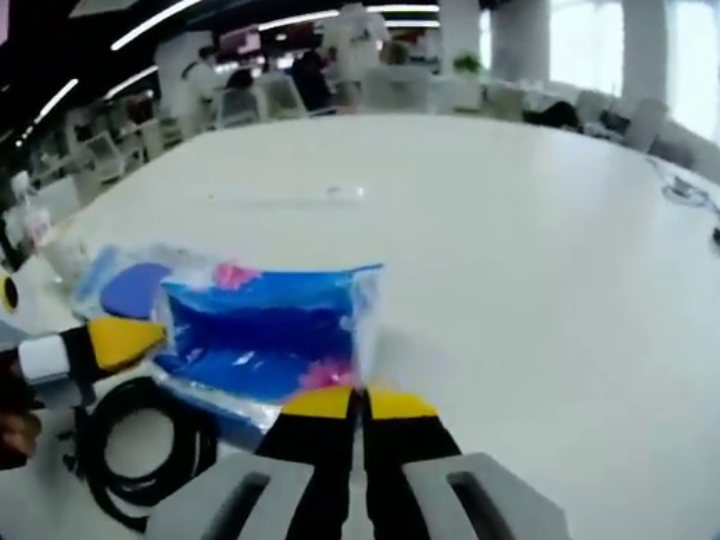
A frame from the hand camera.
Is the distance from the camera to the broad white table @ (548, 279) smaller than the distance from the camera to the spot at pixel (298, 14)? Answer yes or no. yes
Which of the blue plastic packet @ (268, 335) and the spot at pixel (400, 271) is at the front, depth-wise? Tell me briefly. The blue plastic packet @ (268, 335) sits closer.
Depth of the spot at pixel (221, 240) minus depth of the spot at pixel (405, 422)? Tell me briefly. 8.9 inches farther.
